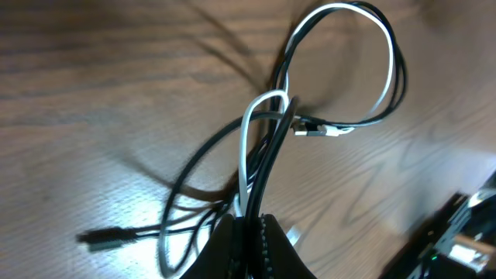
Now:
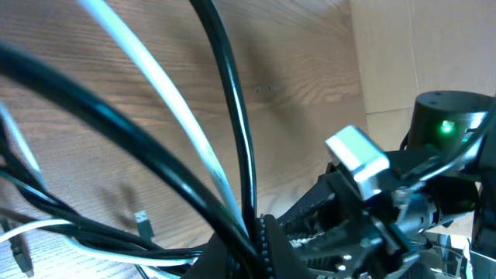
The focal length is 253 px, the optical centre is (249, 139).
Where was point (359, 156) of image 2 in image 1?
moved
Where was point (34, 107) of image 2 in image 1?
[130, 57]
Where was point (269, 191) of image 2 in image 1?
[405, 136]
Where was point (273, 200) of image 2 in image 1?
[407, 146]
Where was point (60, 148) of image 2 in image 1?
[174, 116]
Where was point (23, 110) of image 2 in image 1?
[117, 65]
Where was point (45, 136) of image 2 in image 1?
[152, 102]
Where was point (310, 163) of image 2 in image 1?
[451, 92]
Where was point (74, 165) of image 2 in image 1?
[193, 137]
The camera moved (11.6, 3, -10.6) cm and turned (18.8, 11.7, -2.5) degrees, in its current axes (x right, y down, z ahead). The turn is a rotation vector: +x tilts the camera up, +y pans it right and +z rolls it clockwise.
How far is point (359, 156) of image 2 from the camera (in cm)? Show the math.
Match in image 1: it moved, so can't triangulate
Depth by eye: about 16.8 cm
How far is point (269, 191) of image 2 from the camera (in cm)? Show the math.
Match in image 1: (405, 136)
Lens distortion: small
Corrected for the turn = (405, 136) rotated by (-18.8, -11.7, 2.5) degrees = (345, 224)
Shift in x = 345 - 269 = 76 px
Pixels from centre = 345 - 249 = 96 px
Depth = (focal length * move right - pixels from centre * move ahead) / shift = (253 * 11.6 - 96 * (-10.6)) / 76 = (2934.8 - (-1017.6)) / 76 = 3952.4 / 76 = 52.0 cm
